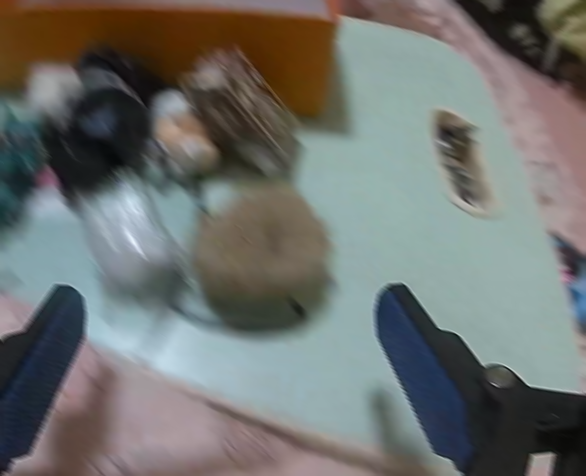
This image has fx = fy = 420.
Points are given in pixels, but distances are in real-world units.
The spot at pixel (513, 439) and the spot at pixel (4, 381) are 9 cm apart.
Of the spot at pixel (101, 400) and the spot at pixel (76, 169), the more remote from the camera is the spot at pixel (76, 169).
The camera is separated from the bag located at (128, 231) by 16 cm.
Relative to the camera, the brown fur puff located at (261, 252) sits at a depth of 16 cm.
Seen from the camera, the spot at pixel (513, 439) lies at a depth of 6 cm.
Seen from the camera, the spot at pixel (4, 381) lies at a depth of 6 cm.
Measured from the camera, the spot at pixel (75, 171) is 17 cm away.
